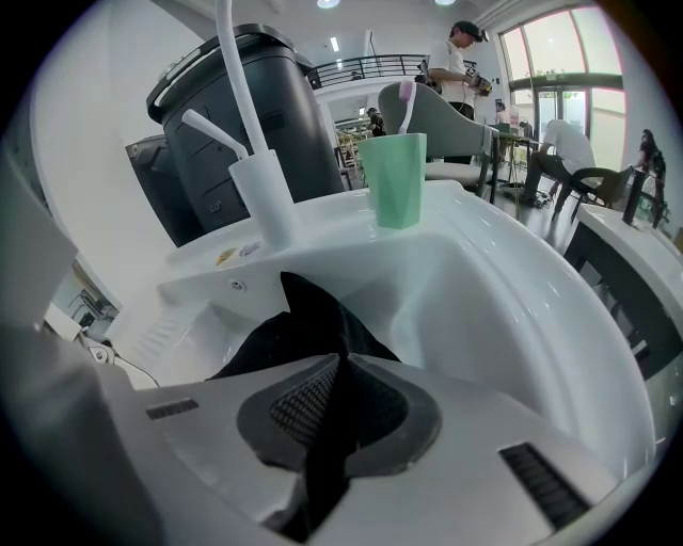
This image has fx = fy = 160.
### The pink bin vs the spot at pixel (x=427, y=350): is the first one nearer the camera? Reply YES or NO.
Not visible

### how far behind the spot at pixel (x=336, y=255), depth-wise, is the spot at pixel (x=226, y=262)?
3.9 centimetres

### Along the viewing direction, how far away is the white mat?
White mat not found

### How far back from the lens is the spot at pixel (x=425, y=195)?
20.3 centimetres

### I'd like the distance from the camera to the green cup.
12.9 centimetres

